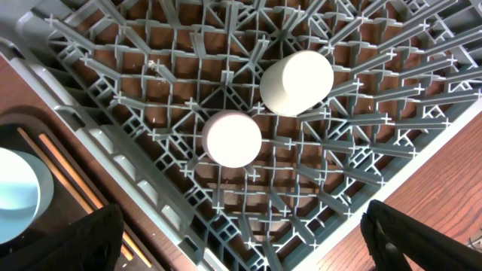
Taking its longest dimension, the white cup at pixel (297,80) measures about 9 centimeters.
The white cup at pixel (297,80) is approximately 6 centimeters in width.
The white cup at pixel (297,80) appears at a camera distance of 26 centimeters.
